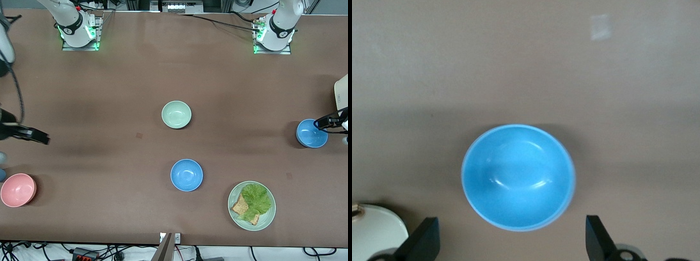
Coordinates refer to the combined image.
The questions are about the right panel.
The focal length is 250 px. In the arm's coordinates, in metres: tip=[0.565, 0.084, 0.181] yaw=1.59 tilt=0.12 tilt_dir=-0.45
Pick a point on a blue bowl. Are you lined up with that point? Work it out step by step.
Blue bowl: pixel (518, 177)
Going straight down, the gripper lands at: (528, 147)
Offset right in the picture ≈ -0.017 m
Offset up in the picture ≈ -0.043 m
Picture right, in the arm's axes = (cos(yaw), sin(yaw)) = (cos(1.59), sin(1.59)) = (-0.019, 1.000)
Picture up, in the arm's axes = (-sin(yaw), cos(yaw)) = (-1.000, -0.019)
Move = offset right × picture right + offset up × picture up = -0.017 × (-0.019, 1.000) + (-0.043) × (-1.000, -0.019) = (0.043, -0.016) m
New position = tip + move = (0.565, 0.084) + (0.043, -0.016) = (0.608, 0.068) m
Distance to move = √(0.043² + (-0.016)²) = 0.046 m
Lined up (within 0.02 m)? 0.046 ≥ 0.02, so no
